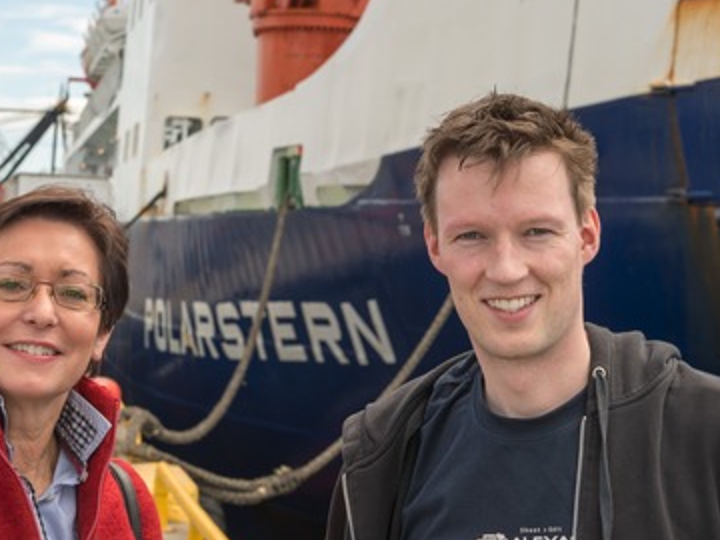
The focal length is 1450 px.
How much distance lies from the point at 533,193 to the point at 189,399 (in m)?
7.84

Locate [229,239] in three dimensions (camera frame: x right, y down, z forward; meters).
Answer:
(-0.79, -0.19, 8.75)

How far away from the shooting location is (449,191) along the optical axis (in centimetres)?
213

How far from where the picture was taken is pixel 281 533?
888 centimetres

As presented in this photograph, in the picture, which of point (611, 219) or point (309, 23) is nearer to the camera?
point (611, 219)

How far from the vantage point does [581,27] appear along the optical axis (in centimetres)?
555

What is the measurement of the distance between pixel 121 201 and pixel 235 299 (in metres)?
5.94

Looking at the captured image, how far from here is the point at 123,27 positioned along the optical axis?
18282mm

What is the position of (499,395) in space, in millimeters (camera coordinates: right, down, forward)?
(197, 177, 2069)

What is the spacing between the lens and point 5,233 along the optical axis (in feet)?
7.41

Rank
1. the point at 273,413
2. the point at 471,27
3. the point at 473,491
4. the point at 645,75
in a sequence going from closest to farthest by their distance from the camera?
the point at 473,491
the point at 645,75
the point at 471,27
the point at 273,413

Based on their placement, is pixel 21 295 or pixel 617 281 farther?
pixel 617 281

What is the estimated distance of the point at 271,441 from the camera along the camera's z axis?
830cm

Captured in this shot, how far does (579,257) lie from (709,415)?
0.32 m

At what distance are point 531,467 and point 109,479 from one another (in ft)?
2.38

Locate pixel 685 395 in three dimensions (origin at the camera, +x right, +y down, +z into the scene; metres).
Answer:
(0.44, 0.17, 1.95)

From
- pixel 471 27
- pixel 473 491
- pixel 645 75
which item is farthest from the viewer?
pixel 471 27

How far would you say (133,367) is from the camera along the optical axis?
11.4 m

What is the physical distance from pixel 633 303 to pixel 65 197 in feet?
11.5

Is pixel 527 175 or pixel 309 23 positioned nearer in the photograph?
pixel 527 175

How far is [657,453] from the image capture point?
1.91 metres

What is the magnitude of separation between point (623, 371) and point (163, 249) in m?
8.49

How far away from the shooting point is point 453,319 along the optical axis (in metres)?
6.16
